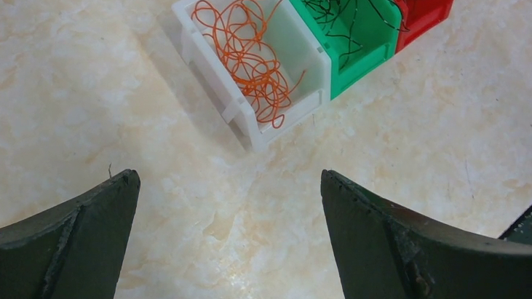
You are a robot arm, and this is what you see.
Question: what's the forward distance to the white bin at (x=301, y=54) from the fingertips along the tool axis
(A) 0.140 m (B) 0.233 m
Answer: B

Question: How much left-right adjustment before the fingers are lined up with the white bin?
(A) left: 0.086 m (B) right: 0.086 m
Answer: B

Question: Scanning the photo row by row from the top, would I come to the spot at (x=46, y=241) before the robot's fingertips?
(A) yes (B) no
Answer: B

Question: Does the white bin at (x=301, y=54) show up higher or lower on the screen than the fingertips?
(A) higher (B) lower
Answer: A

